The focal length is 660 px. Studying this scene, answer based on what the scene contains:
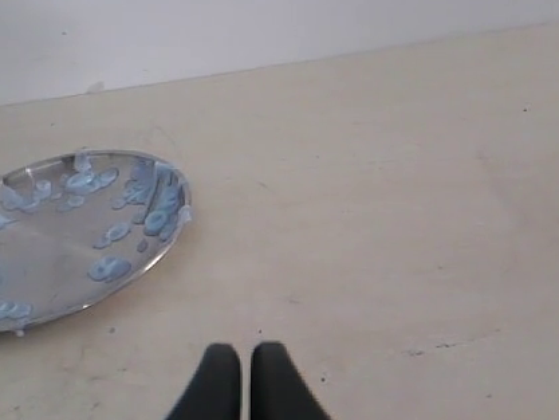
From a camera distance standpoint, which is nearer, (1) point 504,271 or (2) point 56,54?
(1) point 504,271

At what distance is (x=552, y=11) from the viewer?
67.1 cm

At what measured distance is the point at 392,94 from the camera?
606mm

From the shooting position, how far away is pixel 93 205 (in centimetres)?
52.4

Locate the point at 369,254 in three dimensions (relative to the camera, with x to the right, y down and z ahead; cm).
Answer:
(5.7, 2.8, 42.2)

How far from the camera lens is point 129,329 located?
397 millimetres

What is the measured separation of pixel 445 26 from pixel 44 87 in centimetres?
43.0

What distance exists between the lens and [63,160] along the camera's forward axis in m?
0.568

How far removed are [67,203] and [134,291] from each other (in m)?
0.145

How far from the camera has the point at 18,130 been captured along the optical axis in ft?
2.210

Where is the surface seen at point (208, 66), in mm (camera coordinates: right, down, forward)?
(-76, -154, 705)

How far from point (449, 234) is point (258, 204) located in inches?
5.52

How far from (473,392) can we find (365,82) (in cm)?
37.6

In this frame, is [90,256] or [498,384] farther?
[90,256]

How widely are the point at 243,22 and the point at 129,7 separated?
0.115m

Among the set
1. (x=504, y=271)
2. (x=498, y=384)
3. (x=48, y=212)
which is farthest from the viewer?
(x=48, y=212)

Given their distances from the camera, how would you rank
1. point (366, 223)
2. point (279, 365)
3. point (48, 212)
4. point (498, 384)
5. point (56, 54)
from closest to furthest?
point (279, 365) → point (498, 384) → point (366, 223) → point (48, 212) → point (56, 54)

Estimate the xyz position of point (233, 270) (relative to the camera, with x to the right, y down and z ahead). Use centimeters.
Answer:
(-3.0, 3.9, 42.9)

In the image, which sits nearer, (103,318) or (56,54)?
(103,318)

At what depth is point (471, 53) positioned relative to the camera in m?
0.653

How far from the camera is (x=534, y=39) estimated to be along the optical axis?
65.3 centimetres

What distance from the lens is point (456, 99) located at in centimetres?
57.6

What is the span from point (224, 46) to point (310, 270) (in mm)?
353
